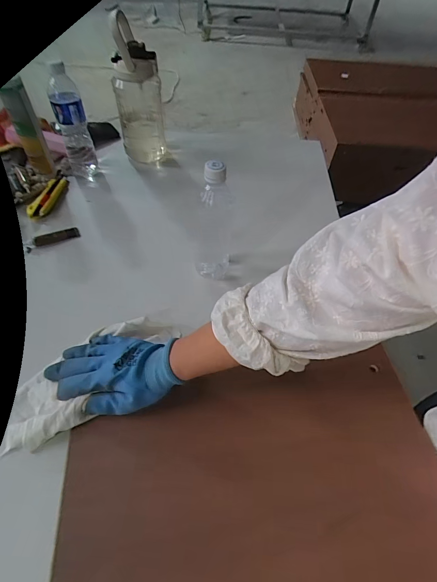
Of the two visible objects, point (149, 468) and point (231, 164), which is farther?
point (231, 164)

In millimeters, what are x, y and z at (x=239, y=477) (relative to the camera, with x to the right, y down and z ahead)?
(26, 231, 402)

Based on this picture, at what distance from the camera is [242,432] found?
428 mm

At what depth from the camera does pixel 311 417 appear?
1.461 feet

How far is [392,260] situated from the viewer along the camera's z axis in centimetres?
23.0

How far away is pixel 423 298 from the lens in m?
0.219

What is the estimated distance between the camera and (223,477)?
0.401 m

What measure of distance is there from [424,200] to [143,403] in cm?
37.3

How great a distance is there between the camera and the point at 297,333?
31.6 cm

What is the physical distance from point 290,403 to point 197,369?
148 millimetres

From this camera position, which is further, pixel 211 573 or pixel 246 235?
pixel 246 235

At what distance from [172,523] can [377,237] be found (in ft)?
1.227

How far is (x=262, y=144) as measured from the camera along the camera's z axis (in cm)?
85.3

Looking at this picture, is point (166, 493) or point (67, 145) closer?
point (166, 493)

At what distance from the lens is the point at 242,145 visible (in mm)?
861

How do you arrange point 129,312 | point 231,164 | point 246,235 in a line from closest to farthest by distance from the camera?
point 129,312 → point 246,235 → point 231,164

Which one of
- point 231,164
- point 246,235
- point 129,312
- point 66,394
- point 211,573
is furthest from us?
point 231,164

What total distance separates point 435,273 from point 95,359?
0.404m

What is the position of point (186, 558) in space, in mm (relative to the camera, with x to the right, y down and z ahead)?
(-35, 291, 354)

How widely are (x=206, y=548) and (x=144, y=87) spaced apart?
851 millimetres

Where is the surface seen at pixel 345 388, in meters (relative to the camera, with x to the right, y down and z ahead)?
(0.183, 0.140, 0.469)

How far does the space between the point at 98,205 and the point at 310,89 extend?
7.237 ft

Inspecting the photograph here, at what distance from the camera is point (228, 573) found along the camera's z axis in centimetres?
34.9
